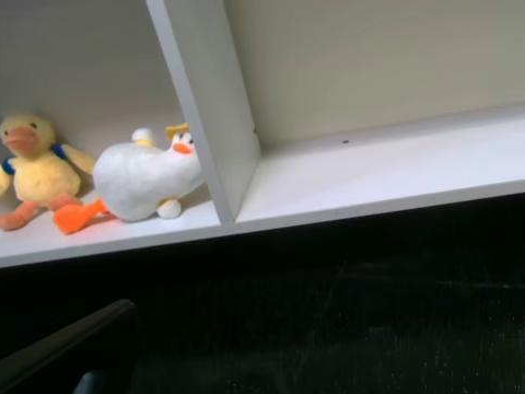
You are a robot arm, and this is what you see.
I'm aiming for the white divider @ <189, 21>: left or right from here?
I'd say left.
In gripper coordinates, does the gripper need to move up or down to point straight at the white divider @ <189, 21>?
Shift up.
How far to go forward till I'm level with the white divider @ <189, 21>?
243 mm.
